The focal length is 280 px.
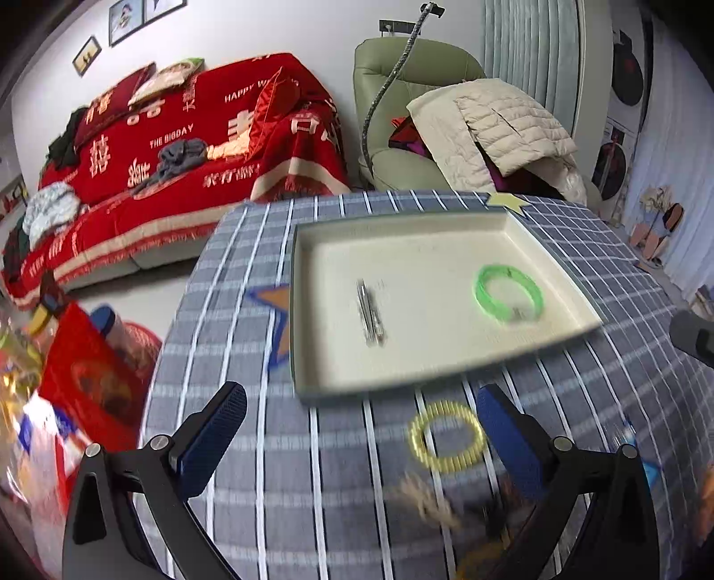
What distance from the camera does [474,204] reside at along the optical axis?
1.336ft

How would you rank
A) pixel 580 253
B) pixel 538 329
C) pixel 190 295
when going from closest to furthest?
pixel 538 329
pixel 190 295
pixel 580 253

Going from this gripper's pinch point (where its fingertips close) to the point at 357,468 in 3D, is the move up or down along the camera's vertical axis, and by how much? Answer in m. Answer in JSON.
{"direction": "down", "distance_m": 0.073}

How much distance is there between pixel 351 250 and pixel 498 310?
0.575ft

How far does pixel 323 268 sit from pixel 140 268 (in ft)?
4.18

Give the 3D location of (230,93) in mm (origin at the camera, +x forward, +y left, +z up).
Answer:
(1010, 680, 1113)

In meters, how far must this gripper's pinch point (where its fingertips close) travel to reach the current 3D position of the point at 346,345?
0.10

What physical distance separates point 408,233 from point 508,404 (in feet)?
0.91

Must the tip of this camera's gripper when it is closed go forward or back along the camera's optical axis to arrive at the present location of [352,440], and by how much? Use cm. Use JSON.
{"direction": "forward", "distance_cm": 4.3}

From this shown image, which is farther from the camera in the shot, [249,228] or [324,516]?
[249,228]

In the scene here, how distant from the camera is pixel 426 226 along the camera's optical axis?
0.33 metres

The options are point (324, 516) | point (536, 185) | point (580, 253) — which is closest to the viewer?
point (324, 516)

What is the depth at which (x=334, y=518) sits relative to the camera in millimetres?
136

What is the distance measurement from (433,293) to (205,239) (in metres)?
1.00

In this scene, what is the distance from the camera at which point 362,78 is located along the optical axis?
2.928 ft

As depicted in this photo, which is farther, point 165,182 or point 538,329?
point 165,182

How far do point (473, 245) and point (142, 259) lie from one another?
4.350 feet

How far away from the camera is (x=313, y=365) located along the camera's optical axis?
0.21 m

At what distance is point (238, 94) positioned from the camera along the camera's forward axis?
1021mm

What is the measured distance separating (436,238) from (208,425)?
1.057ft

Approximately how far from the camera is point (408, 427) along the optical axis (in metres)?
0.18

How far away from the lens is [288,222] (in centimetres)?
37.4

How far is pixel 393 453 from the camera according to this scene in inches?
6.54

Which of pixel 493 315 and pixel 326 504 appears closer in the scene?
pixel 326 504

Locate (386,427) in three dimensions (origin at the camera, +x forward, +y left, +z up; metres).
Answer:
(0.179, -0.019, -0.086)

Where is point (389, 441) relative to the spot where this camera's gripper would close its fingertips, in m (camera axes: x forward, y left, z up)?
(0.042, -0.020, -0.058)

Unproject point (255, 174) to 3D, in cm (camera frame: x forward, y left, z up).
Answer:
(83.7, 36.6, 45.9)
